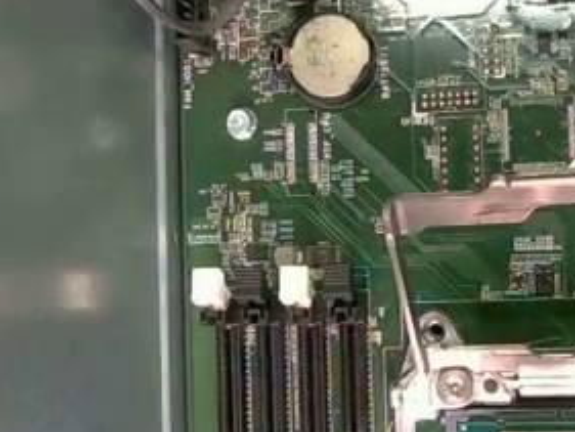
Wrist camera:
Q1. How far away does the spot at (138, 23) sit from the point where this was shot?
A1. roughly 197 millimeters

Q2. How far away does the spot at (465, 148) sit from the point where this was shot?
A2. roughly 189 millimeters

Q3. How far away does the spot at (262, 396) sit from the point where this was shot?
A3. roughly 197 millimeters

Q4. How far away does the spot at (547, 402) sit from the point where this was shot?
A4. roughly 177 millimeters

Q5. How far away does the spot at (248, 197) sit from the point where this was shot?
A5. roughly 203 millimeters

